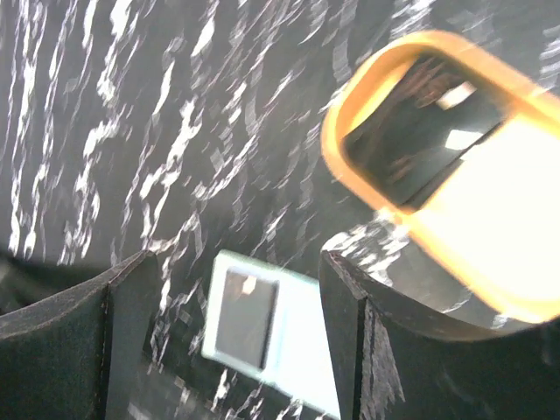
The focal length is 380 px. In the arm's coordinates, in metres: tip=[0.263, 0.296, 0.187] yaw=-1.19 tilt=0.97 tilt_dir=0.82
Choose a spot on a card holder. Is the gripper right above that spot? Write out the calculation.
Card holder: pixel (296, 346)
Where the gripper would land: (359, 229)
Offset right in the picture: about -0.053 m
Offset up in the picture: about -0.102 m
Picture right, in the arm's axes = (cos(yaw), sin(yaw)) = (cos(-1.19), sin(-1.19)) = (0.372, -0.928)
Picture up, in the arm's axes = (-sin(yaw), cos(yaw)) = (0.928, 0.372)
Move = offset right * picture right + offset up * picture up = -0.053 * (0.372, -0.928) + (-0.102) * (0.928, 0.372) = (-0.114, 0.011) m
Target = tip + move = (0.263, 0.296) + (-0.114, 0.011) = (0.149, 0.307) m
Distance to move = sqrt((-0.114)^2 + 0.011^2) = 0.115 m
Lined up (within 0.02 m)? 0.115 >= 0.02, so no
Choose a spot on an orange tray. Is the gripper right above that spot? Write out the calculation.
Orange tray: pixel (497, 280)
Where the gripper would land: (359, 229)
Offset right in the picture: about 0.093 m
Offset up in the picture: about -0.032 m
Picture right, in the arm's axes = (cos(yaw), sin(yaw)) = (cos(-1.19), sin(-1.19)) = (0.372, -0.928)
Picture up, in the arm's axes = (-sin(yaw), cos(yaw)) = (0.928, 0.372)
Move = offset right * picture right + offset up * picture up = 0.093 * (0.372, -0.928) + (-0.032) * (0.928, 0.372) = (0.005, -0.098) m
Target = tip + move = (0.263, 0.296) + (0.005, -0.098) = (0.268, 0.198) m
Distance to move = sqrt(0.005^2 + (-0.098)^2) = 0.098 m
Lined up (within 0.02 m)? 0.098 >= 0.02, so no
